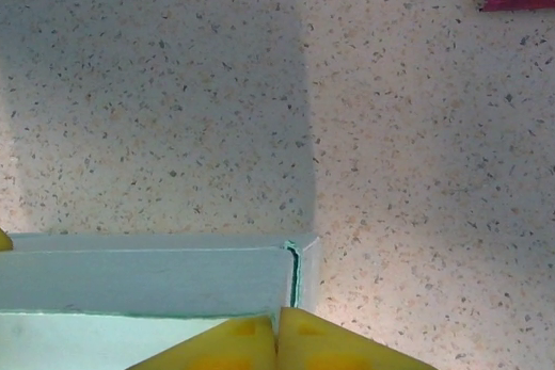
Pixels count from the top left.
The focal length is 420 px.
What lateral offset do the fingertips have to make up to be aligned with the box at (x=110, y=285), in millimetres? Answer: 42mm left
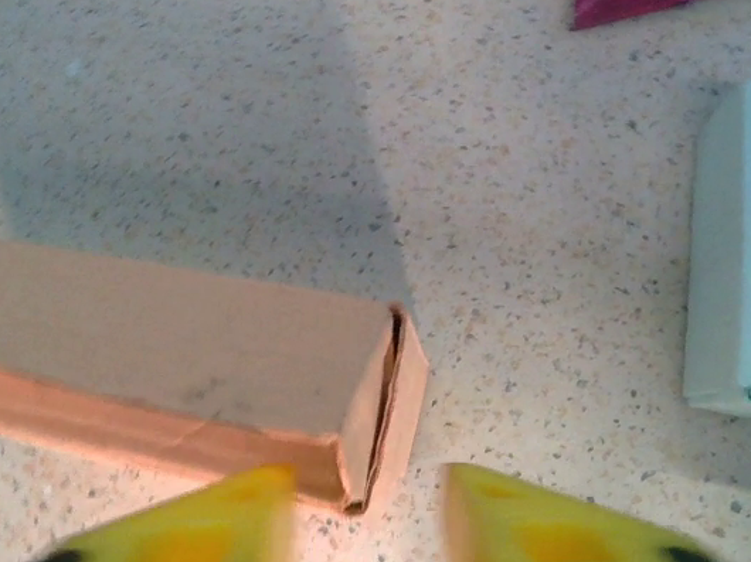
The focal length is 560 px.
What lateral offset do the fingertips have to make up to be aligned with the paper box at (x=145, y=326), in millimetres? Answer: 48mm left
